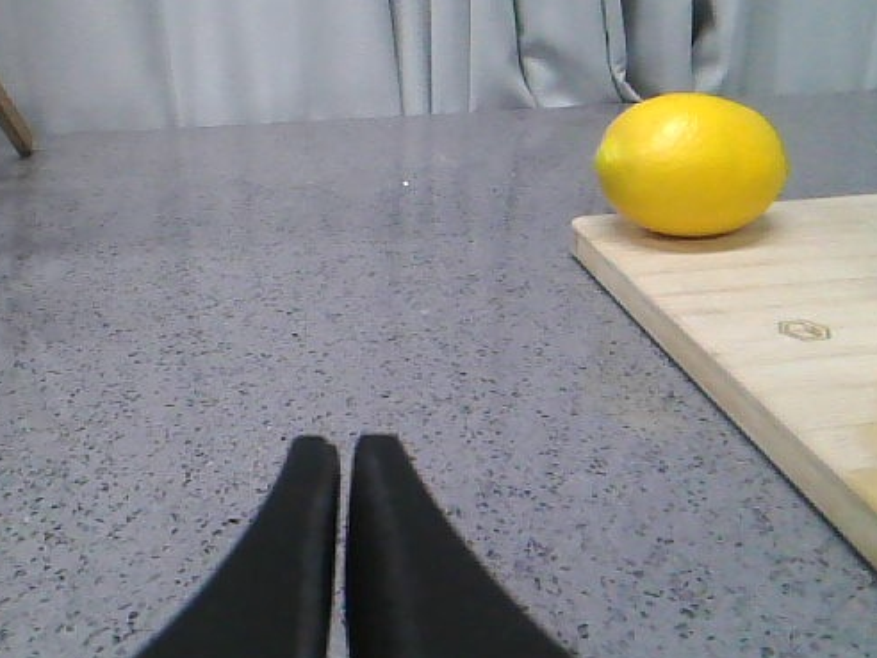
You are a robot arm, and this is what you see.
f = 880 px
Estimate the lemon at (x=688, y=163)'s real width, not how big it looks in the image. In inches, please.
3.2 in

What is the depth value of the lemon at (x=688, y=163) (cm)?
37.1 cm

